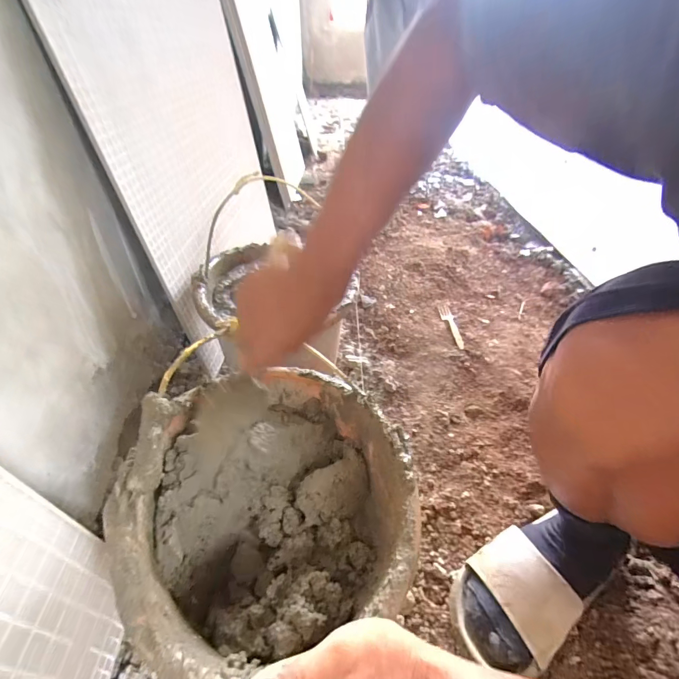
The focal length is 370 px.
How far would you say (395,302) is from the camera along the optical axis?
3.002 feet

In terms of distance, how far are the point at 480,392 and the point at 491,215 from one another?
878mm

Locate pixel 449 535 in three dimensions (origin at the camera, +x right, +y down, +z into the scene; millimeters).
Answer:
(149, 264, 500)

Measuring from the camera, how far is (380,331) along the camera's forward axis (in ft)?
2.74

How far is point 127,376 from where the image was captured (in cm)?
53.0

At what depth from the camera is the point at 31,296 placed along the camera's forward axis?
36.6cm

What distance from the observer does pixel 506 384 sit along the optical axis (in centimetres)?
70.6

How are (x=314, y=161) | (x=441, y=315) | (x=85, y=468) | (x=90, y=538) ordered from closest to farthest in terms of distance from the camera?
(x=90, y=538) → (x=85, y=468) → (x=441, y=315) → (x=314, y=161)

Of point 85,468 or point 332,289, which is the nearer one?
point 332,289

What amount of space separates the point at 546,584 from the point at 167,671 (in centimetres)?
37.3

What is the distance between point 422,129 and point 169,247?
42.2 cm

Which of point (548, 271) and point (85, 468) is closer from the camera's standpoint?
point (85, 468)

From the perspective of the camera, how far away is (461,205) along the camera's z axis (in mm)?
1378

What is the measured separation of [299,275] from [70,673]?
396mm

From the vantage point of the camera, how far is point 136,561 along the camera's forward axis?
28.2 centimetres

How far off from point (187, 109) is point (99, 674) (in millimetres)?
751

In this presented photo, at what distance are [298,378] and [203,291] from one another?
0.21 m

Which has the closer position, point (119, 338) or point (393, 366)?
point (119, 338)

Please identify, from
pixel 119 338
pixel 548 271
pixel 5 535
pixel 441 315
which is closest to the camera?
pixel 5 535

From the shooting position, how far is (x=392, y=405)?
2.233ft

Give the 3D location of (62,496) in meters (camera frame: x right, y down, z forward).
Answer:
(-0.299, 0.169, 0.400)

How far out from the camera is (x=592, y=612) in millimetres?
433

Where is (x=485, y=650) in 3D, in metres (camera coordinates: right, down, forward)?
(0.153, 0.327, 0.390)
